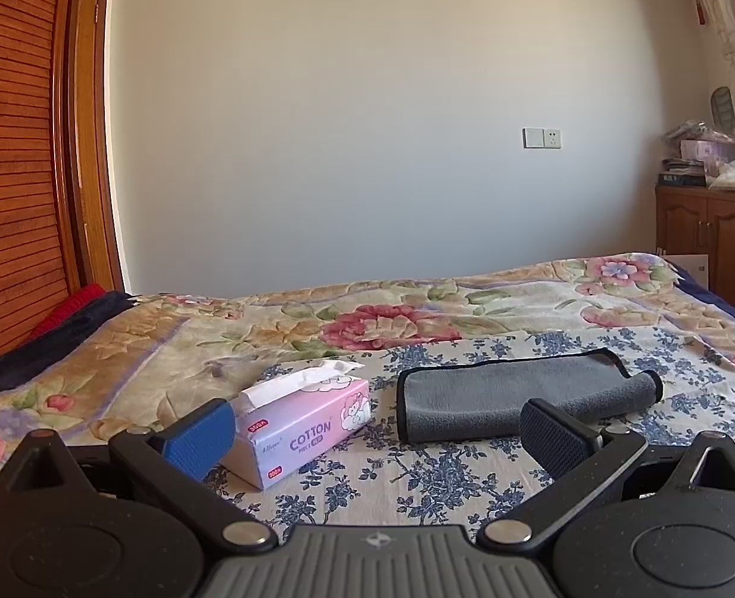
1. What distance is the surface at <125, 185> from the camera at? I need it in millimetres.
About 1817 mm.
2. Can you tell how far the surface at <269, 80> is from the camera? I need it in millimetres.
About 1688 mm.
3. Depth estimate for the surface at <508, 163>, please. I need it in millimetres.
About 1749 mm.
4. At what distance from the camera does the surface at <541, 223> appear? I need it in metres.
About 1.807 m.
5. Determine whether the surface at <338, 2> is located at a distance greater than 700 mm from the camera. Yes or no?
Yes.
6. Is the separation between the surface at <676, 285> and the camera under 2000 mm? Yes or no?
Yes.
